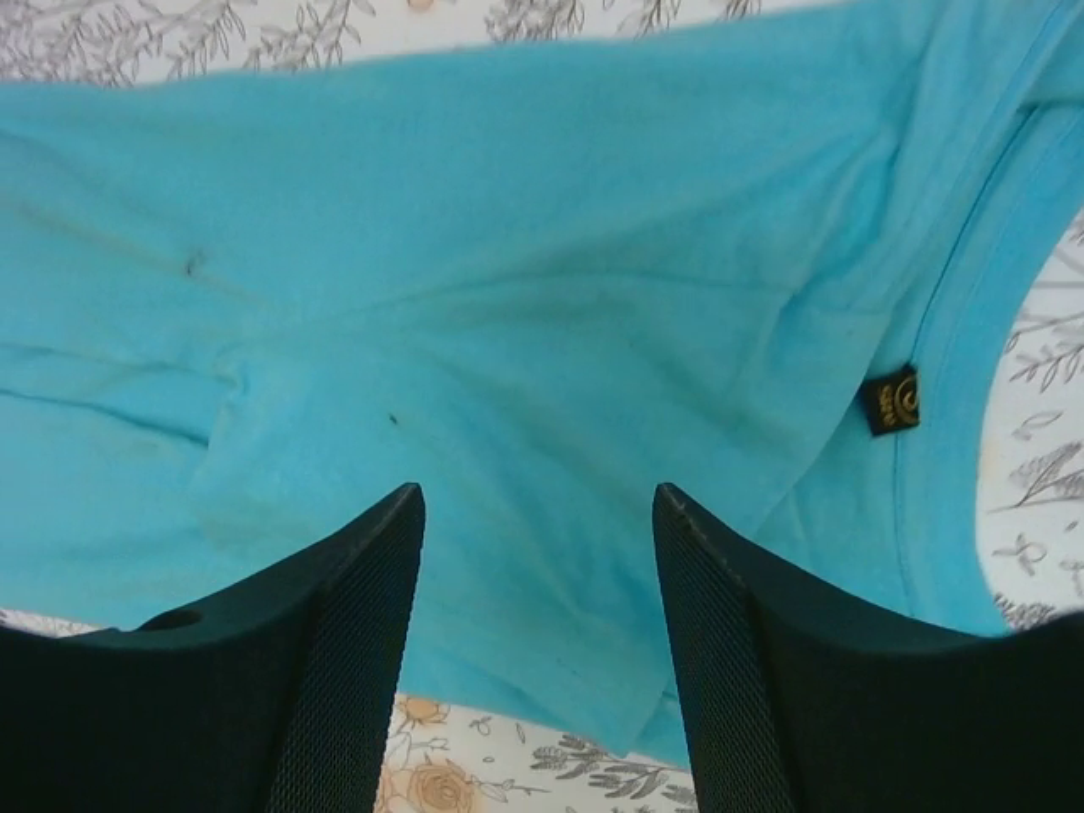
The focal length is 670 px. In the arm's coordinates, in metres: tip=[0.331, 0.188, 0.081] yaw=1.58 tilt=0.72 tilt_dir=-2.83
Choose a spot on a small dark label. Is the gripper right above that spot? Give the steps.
Small dark label: pixel (890, 398)
Spot straight below the gripper: (587, 439)
Offset right in the image ≈ 0.086 m
Offset up in the image ≈ 0.016 m
Image right, in the arm's axes = (cos(yaw), sin(yaw)) = (cos(1.58), sin(1.58)) = (-0.009, 1.000)
Image up, in the arm's axes = (-sin(yaw), cos(yaw)) = (-1.000, -0.009)
Move = offset right × image right + offset up × image up = 0.086 × (-0.009, 1.000) + 0.016 × (-1.000, -0.009) = (-0.017, 0.086) m
New position = tip + move = (0.331, 0.188) + (-0.017, 0.086) = (0.314, 0.274) m
Distance to move = √((-0.017)² + 0.086²) = 0.088 m
Lined up (within 0.02 m)? 0.088 ≥ 0.02, so no
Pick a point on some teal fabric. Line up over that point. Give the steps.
Teal fabric: pixel (539, 283)
Spot straight below the gripper: (587, 439)
Offset right in the image ≈ -0.016 m
Offset up in the image ≈ 0.048 m
Image right, in the arm's axes = (cos(yaw), sin(yaw)) = (cos(1.58), sin(1.58)) = (-0.009, 1.000)
Image up, in the arm's axes = (-sin(yaw), cos(yaw)) = (-1.000, -0.009)
Move = offset right × image right + offset up × image up = -0.016 × (-0.009, 1.000) + 0.048 × (-1.000, -0.009) = (-0.048, -0.016) m
New position = tip + move = (0.331, 0.188) + (-0.048, -0.016) = (0.283, 0.172) m
Distance to move = √((-0.048)² + (-0.016)²) = 0.051 m
Lined up before moving (within 0.02 m)? 0.051 ≥ 0.02, so no
